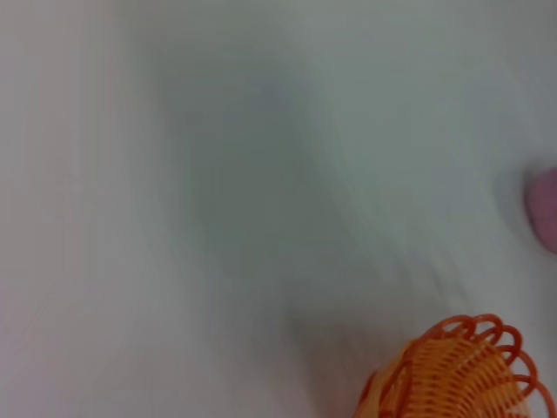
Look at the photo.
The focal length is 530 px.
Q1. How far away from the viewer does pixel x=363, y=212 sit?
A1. 30.5 cm

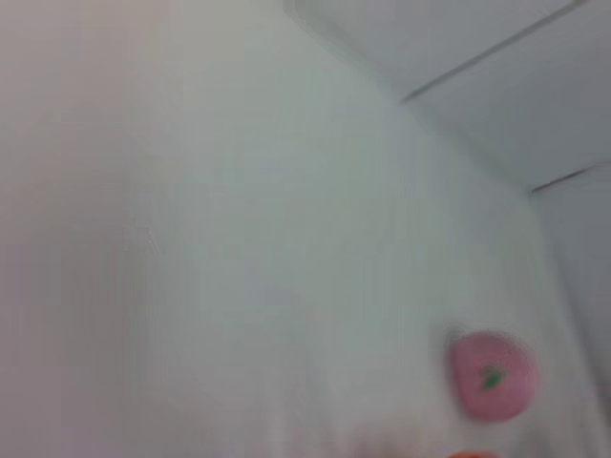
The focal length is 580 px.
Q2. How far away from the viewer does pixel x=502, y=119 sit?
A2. 60.1 cm

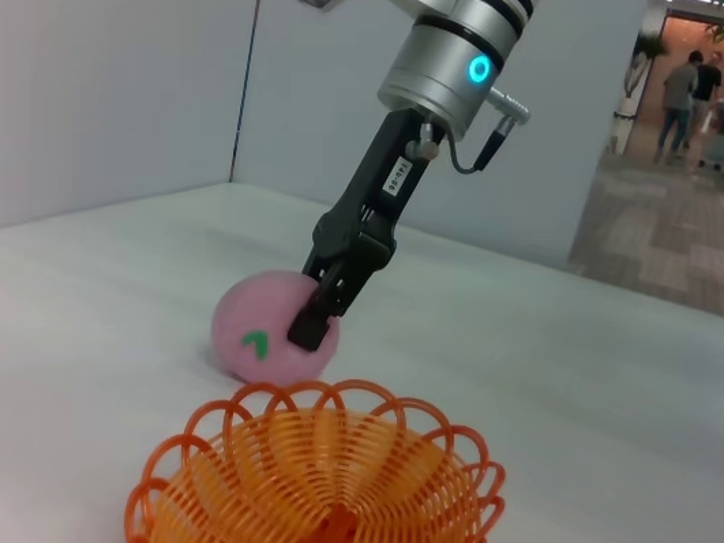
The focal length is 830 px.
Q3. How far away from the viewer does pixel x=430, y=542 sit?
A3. 30.5 cm

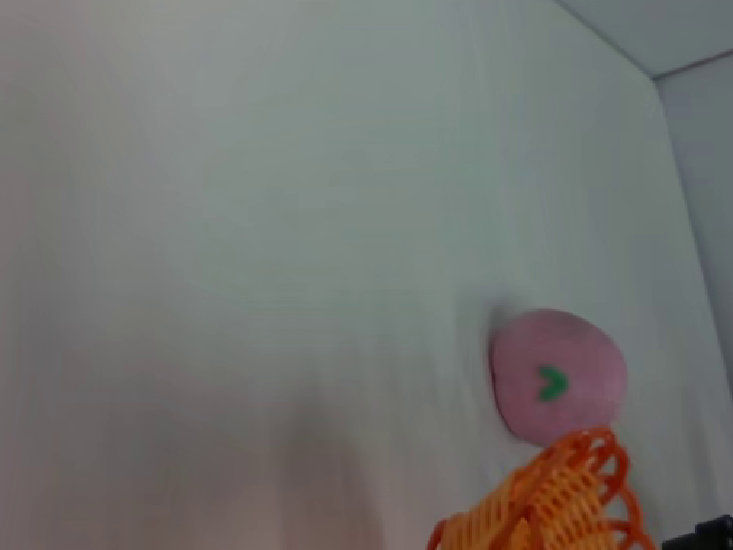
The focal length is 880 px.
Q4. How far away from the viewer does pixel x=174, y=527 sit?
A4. 23.1 cm

